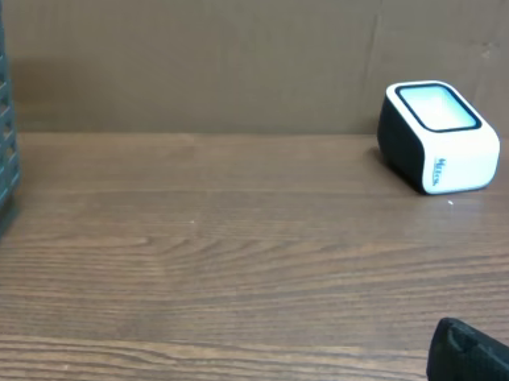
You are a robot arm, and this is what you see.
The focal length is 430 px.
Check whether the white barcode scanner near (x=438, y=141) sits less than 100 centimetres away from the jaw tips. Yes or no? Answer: Yes.
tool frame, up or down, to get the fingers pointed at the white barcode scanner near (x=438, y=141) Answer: Down.
